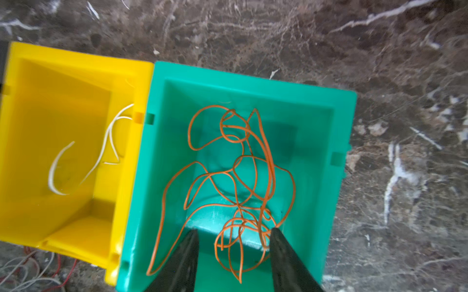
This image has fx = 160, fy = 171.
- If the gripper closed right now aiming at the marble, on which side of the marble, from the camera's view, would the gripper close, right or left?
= left
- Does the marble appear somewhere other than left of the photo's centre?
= yes
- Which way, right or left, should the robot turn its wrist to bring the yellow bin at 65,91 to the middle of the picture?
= left
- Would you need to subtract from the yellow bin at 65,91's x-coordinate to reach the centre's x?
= no
